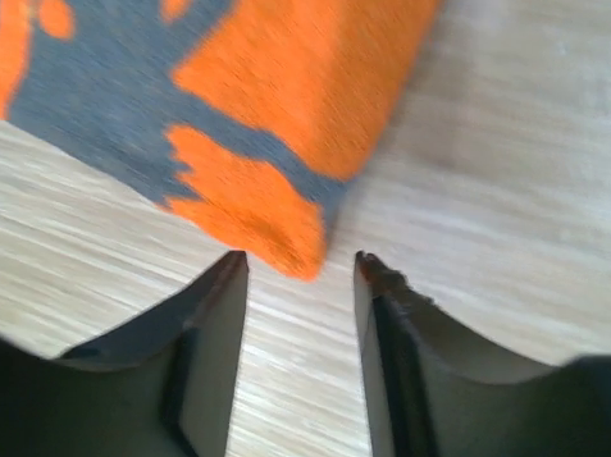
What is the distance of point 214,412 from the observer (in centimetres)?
10.0

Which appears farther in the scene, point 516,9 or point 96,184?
point 96,184

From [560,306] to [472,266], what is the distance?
1.32 inches

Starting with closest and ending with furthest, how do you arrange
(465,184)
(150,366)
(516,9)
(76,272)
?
(150,366), (516,9), (465,184), (76,272)

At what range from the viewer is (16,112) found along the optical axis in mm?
219

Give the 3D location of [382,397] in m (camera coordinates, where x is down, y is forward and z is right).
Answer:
(0.032, 0.097, 0.015)

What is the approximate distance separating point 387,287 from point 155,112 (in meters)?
0.127

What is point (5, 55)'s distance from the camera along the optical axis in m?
0.211

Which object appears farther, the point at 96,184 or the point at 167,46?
the point at 96,184

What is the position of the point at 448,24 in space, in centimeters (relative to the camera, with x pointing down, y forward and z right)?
(-6.4, 15.5, 4.5)

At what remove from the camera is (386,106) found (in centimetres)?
16.4

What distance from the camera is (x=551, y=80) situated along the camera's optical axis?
0.150 metres

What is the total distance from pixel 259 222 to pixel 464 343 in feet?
0.426

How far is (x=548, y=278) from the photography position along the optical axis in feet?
0.584

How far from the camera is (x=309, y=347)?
23.8 cm

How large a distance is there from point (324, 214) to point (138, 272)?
12.2 centimetres

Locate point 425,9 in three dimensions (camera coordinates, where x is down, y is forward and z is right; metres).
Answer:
(-0.066, 0.147, 0.036)

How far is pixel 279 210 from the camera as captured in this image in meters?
0.193

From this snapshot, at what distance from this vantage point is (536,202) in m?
0.168

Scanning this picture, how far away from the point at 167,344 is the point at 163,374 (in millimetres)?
14

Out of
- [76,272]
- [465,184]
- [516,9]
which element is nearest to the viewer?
[516,9]

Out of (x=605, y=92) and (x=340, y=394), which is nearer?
(x=605, y=92)

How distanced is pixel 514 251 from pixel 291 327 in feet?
0.349
